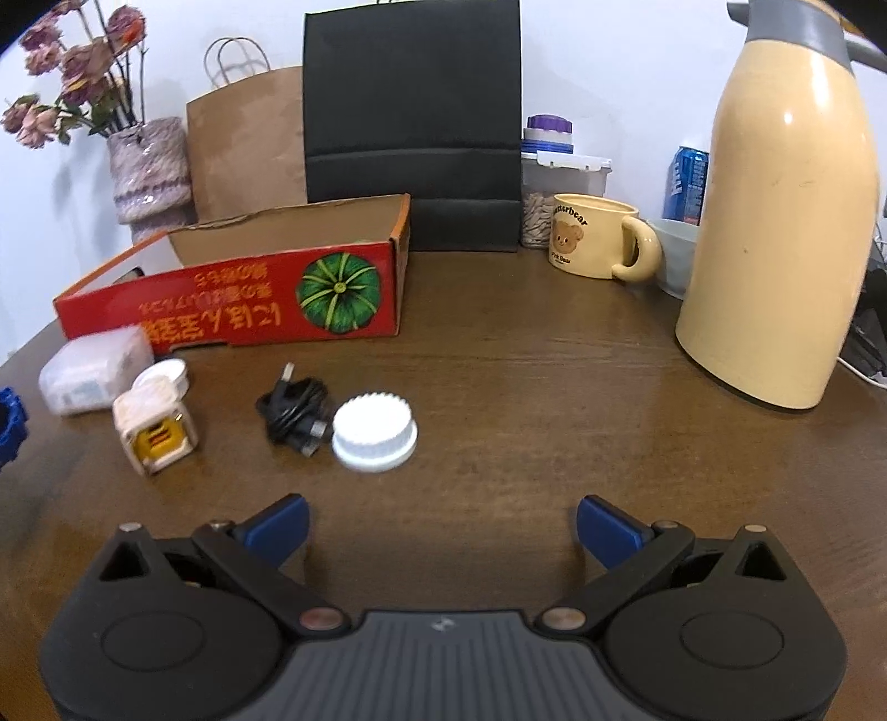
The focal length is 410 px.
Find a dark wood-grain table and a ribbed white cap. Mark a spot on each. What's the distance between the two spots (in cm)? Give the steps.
Dark wood-grain table: at (526, 355), depth: about 26.9 cm
Ribbed white cap: at (375, 432), depth: about 18.4 cm
Difference across the image: about 9.6 cm
Depth difference = 26.9 - 18.4 = 8.5 cm
Distance = sqrt(difference across the image^2 + depth difference^2) = sqrt(9.6^2 + 8.5^2) = 12.8 cm
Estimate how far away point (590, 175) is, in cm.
40.9
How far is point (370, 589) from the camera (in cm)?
13.8
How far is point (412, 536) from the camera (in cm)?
15.7
